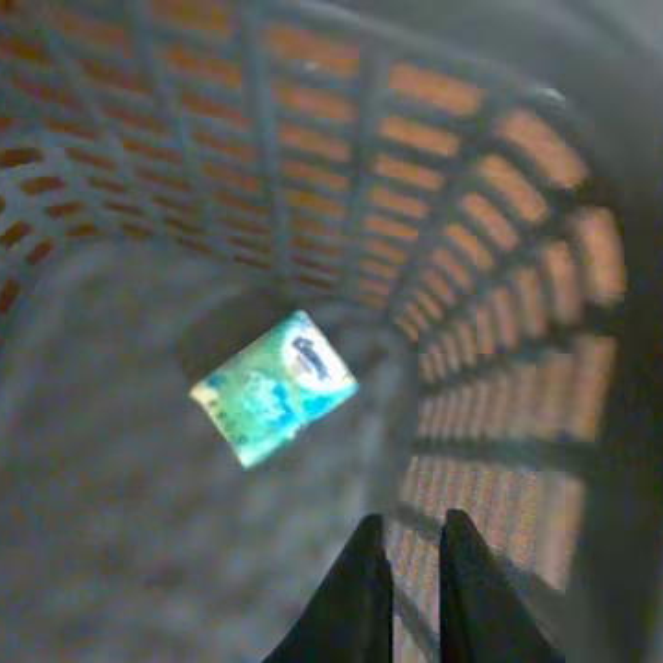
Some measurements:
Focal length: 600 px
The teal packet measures 5 cm across.
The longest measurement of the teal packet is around 7 cm.
